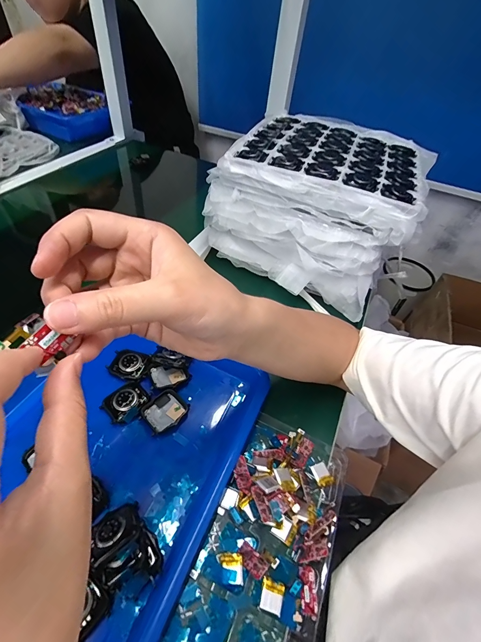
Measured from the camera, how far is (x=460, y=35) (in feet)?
1.069

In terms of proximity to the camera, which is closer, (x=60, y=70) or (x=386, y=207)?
(x=386, y=207)

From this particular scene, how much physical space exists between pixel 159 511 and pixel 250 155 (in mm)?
452

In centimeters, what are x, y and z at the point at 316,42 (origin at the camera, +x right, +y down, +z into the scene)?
(16.9, -61.8, 67.9)

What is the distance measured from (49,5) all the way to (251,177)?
3.206 ft

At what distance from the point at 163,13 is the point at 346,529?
59.05 inches

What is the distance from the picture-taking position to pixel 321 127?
0.542m

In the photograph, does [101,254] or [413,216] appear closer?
[101,254]

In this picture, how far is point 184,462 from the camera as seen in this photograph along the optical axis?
0.303 meters

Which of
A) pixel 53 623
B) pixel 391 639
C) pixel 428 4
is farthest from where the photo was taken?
pixel 428 4

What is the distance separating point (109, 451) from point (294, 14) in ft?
2.475

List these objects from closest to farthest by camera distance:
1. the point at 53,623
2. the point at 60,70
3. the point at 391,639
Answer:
the point at 53,623 < the point at 391,639 < the point at 60,70

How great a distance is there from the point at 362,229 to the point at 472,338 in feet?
2.828

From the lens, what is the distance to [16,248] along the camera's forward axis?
1903mm

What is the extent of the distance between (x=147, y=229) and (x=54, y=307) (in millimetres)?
69

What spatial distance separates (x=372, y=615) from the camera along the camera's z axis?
0.819 ft

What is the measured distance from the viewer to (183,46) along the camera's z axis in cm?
110.3

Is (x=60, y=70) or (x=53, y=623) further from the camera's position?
(x=60, y=70)

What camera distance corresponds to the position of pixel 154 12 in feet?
3.371

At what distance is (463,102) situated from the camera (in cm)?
46.4

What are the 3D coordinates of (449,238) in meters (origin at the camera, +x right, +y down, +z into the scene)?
(0.741, -0.291, 1.081)

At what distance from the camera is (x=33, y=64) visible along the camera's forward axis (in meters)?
0.719

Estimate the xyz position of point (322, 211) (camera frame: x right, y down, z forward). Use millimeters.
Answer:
(115, -154, 429)
